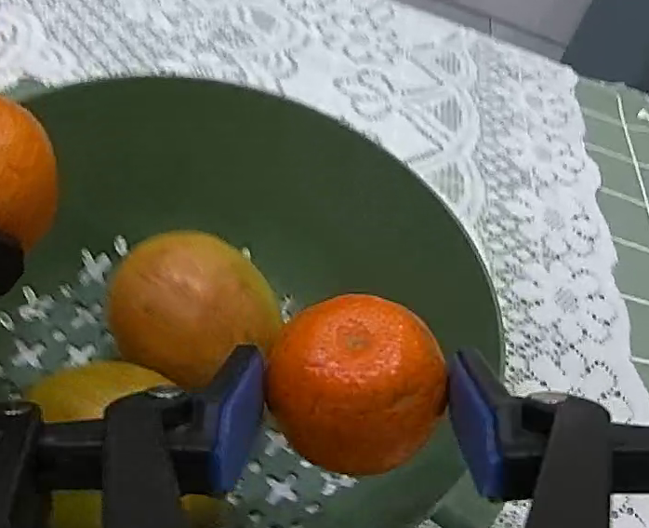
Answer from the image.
### Estimate the camera's range to the spot at (x=476, y=160). Measure in centimeters. Reply in plain English.
It's 42 cm away.

### Not the pixel distance, the real one: how far is the spot at (x=485, y=313) from the spot at (x=89, y=249)? Measure in centimeters. Reply in plain English.
About 17 cm.

### How much larger is the depth of the spot at (x=384, y=122) than that of the spot at (x=257, y=305)? Measure in centimeters. Reply in plain English.
19 cm, approximately.

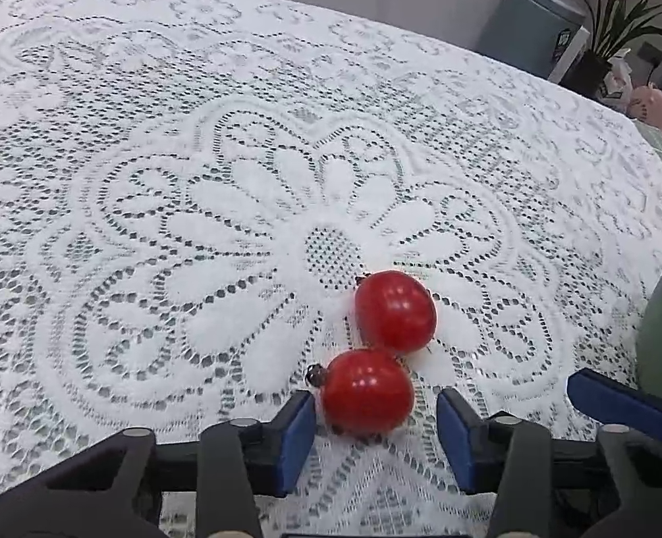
### Estimate the camera's range to the spot at (x=237, y=444). Measure in centimeters. Reply in plain English.
It's 10 cm away.

### Not the pixel distance, the real one: how far is the spot at (x=445, y=373) from the spot at (x=518, y=427)? Measure in centimeters. Reply in plain English.
About 10 cm.

### How much larger is the depth of the spot at (x=487, y=226) than that of the spot at (x=445, y=373)? Measure in centimeters. Reply in plain English.
8 cm, approximately.

